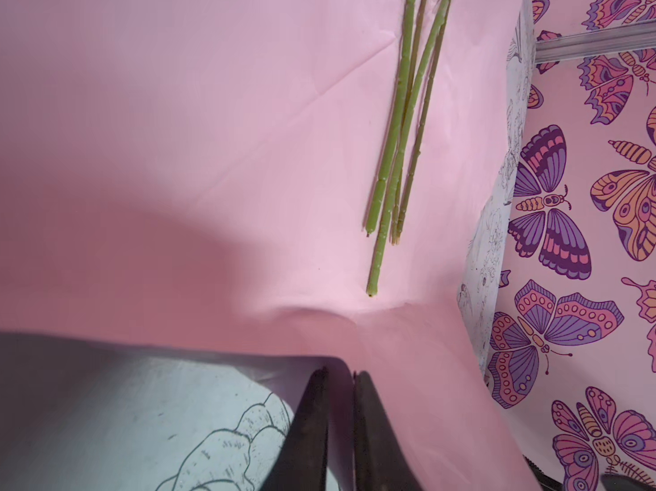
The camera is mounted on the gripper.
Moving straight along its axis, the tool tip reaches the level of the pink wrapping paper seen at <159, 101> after 3 cm.
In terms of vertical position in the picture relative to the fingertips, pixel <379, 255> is further up.
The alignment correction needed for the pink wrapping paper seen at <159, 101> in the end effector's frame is 5 cm to the left and 8 cm up.
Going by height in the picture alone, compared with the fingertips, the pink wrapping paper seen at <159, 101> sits higher.
